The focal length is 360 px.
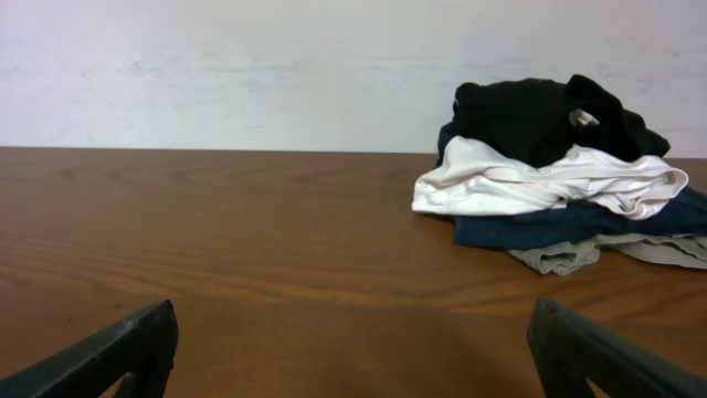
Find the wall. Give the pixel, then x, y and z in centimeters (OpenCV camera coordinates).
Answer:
(276, 66), at (-11.8, -20.9, 57.2)

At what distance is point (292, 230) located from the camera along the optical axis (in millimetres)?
436

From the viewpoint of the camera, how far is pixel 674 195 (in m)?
0.344

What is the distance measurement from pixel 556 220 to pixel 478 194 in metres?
0.079

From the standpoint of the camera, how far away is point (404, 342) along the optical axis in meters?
0.294

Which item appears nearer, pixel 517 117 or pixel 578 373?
pixel 578 373

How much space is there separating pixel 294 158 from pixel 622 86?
52.3 centimetres

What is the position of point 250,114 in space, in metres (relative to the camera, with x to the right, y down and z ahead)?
(-0.173, -0.143, 0.618)

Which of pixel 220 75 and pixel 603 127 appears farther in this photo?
pixel 220 75

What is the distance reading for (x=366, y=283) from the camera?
1.159ft

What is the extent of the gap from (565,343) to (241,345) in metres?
0.270

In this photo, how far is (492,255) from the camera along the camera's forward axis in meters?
0.385

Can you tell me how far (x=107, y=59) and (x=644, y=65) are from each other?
0.839 metres

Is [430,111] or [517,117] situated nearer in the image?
[517,117]

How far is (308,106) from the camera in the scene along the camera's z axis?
600mm

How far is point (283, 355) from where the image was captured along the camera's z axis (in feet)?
0.939

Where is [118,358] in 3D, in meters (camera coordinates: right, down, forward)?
(-0.048, 0.033, 0.073)

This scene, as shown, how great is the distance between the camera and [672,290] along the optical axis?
333 mm
